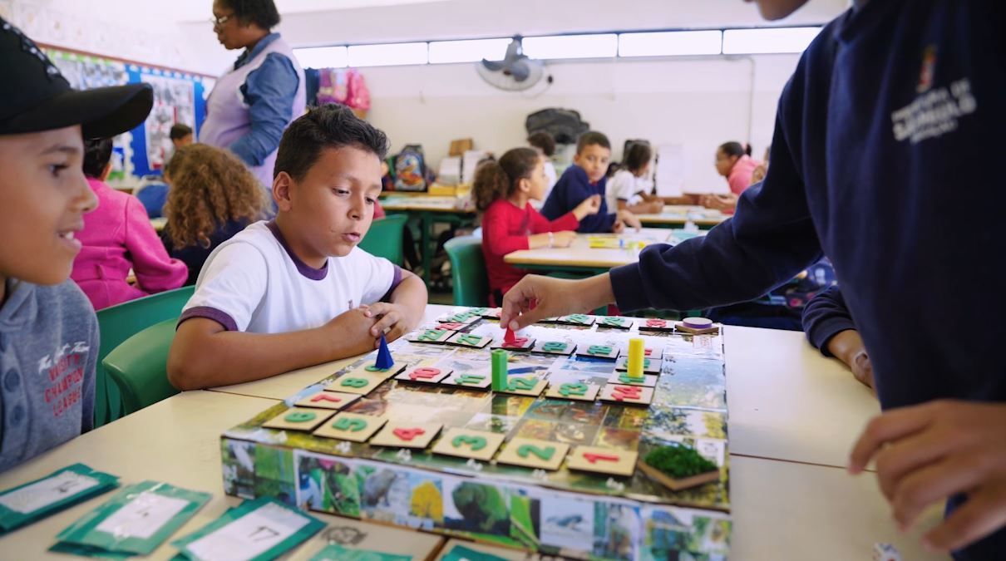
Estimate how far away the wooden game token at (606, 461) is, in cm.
68.7
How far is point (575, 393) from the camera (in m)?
0.91
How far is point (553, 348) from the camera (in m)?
1.13
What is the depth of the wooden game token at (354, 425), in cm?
77.5
